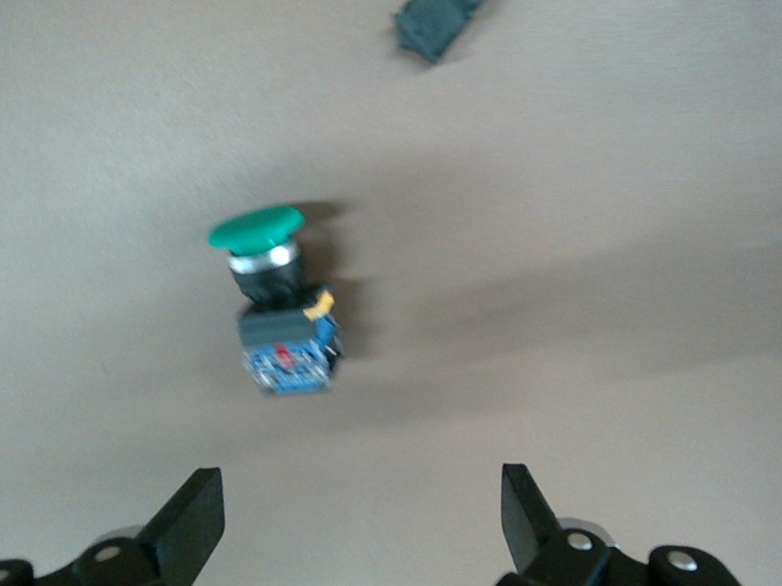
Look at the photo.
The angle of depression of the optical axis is 67 degrees.
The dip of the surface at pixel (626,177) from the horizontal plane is 0 degrees.
